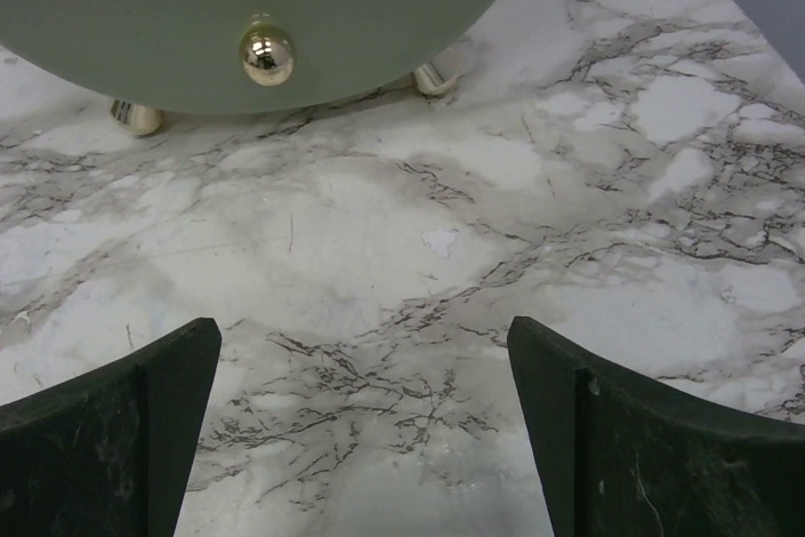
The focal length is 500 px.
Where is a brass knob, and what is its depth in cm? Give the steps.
Position in the image: (266, 45)
Endpoints: (259, 25), (274, 85)
Size in the image = sqrt((274 - 259)**2 + (85 - 25)**2) = 62 px
Real size ~ 2.3 cm
Distance from the camera = focal length * real size / size in the image = 500 * 2.3 / 62 = 18.5 cm
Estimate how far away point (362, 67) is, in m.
0.22
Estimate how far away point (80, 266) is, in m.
0.23
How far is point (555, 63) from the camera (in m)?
0.27
